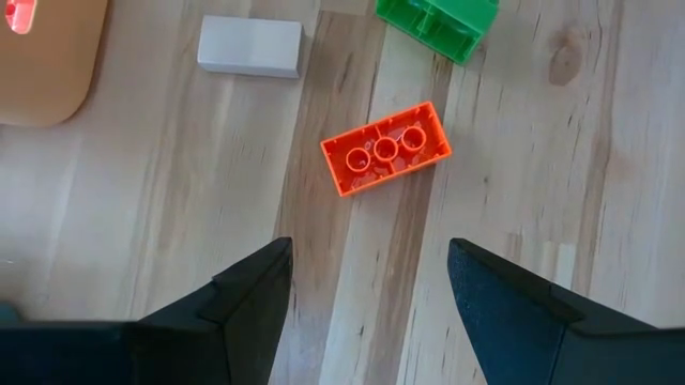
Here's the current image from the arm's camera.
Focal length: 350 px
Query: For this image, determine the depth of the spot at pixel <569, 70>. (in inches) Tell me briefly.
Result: Looks like 8.1 inches.
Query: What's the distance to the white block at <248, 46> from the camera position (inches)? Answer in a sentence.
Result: It's about 8.0 inches away.
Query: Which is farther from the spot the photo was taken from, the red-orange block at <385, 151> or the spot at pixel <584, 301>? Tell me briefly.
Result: Looks like the red-orange block at <385, 151>.
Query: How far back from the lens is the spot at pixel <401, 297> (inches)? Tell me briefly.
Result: Somewhere near 7.9 inches.
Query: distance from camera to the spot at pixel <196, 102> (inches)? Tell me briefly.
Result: Estimated at 8.5 inches.
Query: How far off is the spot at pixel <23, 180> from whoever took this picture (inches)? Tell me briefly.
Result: Approximately 8.6 inches.
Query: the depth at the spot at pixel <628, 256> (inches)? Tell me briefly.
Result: Close to 7.6 inches.
